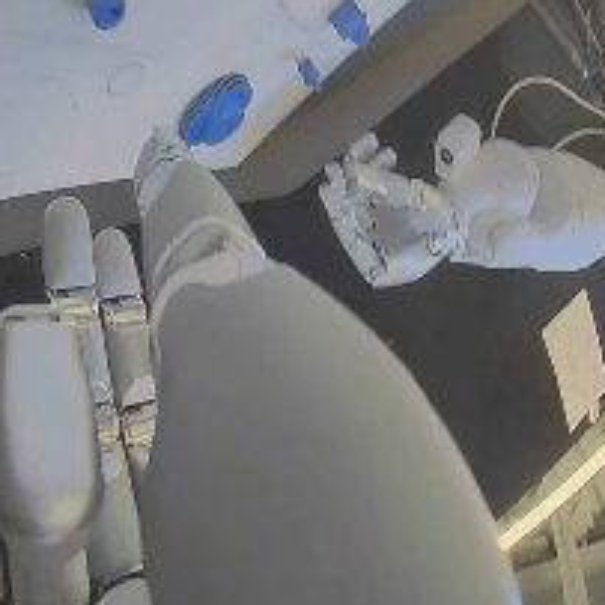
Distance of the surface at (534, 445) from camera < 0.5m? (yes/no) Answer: no
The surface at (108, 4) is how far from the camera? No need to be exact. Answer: 0.12m
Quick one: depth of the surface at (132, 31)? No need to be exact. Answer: 0.17m
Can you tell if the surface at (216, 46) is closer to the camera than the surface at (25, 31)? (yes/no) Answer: no
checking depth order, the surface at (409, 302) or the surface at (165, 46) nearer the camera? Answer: the surface at (165, 46)
